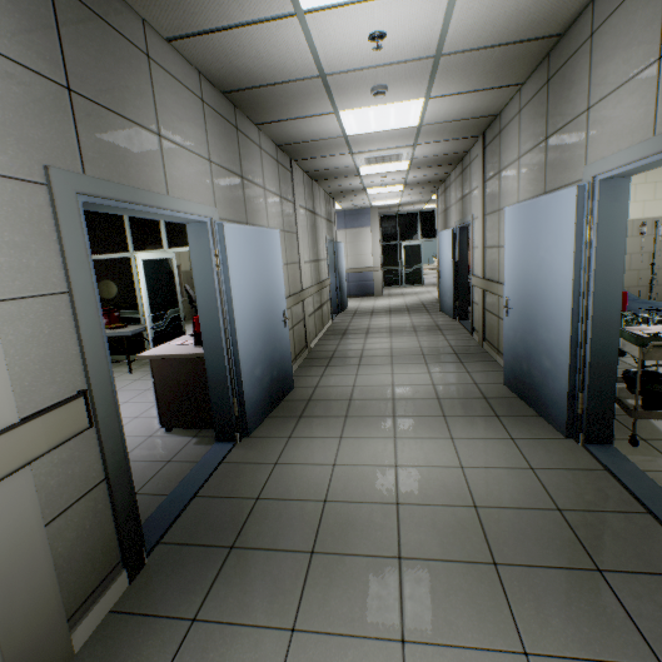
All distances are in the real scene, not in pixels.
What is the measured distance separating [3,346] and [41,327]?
7.8 inches

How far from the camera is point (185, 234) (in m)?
7.17

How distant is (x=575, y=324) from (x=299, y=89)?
3265 mm

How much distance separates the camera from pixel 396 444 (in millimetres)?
3578

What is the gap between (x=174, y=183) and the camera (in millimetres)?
2885

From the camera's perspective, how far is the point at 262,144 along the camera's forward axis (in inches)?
200

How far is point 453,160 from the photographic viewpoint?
26.0 feet

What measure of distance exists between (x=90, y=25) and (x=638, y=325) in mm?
4693

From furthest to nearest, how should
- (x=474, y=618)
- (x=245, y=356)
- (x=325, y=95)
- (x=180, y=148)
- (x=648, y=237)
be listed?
(x=648, y=237) > (x=325, y=95) > (x=245, y=356) > (x=180, y=148) > (x=474, y=618)

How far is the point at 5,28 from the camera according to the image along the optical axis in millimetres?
1603

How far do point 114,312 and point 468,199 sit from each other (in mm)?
6788

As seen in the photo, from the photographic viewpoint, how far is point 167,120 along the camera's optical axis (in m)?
2.83

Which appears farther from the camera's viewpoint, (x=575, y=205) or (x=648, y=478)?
(x=575, y=205)

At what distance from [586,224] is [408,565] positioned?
2704mm

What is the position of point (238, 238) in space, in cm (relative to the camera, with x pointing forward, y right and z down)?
(376, -88, -87)

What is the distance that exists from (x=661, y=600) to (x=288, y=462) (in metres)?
2.40

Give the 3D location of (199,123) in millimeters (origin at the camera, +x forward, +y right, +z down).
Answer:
(3341, -1112, -1745)

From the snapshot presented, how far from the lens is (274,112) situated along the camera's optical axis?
4427mm

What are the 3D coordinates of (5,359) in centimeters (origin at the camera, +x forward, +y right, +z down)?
(150, -127, 11)

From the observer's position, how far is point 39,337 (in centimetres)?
168

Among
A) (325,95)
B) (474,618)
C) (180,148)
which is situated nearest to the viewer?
(474,618)

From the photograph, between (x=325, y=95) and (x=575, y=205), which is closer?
(x=575, y=205)

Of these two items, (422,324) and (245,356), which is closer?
(245,356)
